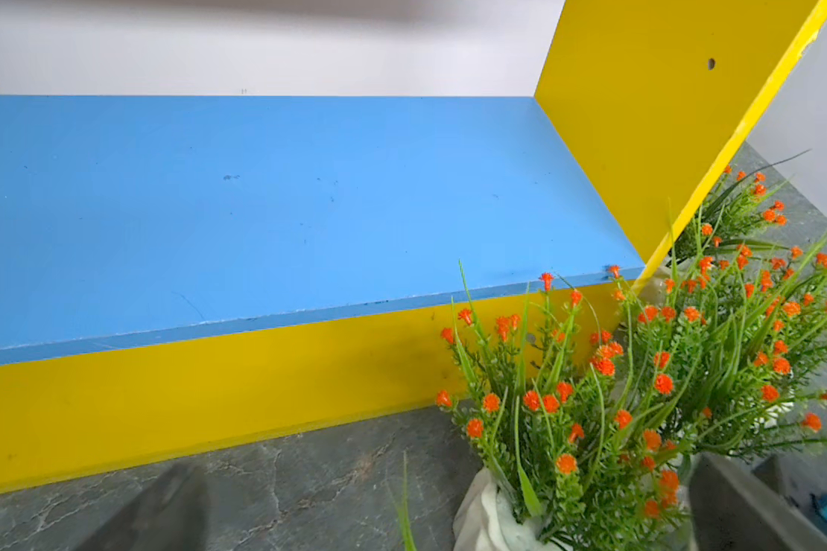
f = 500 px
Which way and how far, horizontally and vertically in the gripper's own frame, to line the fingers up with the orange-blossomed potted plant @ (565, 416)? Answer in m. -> Right: 0.06 m / down: 0.11 m
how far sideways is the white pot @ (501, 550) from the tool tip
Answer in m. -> Right: 0.03 m
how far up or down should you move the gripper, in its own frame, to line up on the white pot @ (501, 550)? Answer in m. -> Down: 0.20 m
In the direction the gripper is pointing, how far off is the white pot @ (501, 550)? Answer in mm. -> ~105 mm
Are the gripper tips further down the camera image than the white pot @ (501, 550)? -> No
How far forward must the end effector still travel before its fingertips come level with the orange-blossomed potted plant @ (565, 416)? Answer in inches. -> ~5 in
